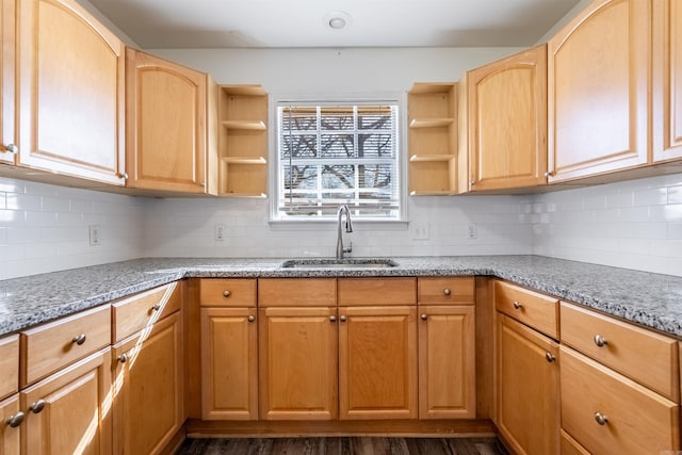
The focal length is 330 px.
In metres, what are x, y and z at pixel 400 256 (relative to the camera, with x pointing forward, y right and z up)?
(2.34, 0.42, -0.21)

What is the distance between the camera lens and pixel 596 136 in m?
1.42

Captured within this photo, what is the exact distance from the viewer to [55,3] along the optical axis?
4.25 feet

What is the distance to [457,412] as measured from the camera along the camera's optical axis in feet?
5.60

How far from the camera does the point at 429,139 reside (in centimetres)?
235

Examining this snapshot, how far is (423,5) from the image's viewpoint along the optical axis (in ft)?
6.36

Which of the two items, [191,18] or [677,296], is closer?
[677,296]

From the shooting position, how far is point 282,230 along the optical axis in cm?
235

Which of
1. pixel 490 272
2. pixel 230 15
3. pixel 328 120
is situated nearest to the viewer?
pixel 490 272

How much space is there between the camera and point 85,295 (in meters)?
1.12

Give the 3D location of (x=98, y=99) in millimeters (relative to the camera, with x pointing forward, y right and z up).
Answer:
(1522, -1129, 596)

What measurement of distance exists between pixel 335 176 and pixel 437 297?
1158 millimetres

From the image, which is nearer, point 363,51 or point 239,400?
point 239,400

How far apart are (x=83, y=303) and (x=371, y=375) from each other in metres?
1.30

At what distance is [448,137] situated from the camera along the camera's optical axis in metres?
2.33

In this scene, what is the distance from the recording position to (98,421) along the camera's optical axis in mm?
1145

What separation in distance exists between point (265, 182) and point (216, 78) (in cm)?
84

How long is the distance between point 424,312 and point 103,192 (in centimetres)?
200

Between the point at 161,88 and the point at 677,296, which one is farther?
the point at 161,88

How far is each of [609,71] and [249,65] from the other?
6.92 feet

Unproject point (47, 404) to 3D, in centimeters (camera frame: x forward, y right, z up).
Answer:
(95, -85, -51)

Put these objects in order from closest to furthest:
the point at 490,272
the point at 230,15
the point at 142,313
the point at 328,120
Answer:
the point at 142,313
the point at 490,272
the point at 230,15
the point at 328,120

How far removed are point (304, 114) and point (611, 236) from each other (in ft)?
6.61
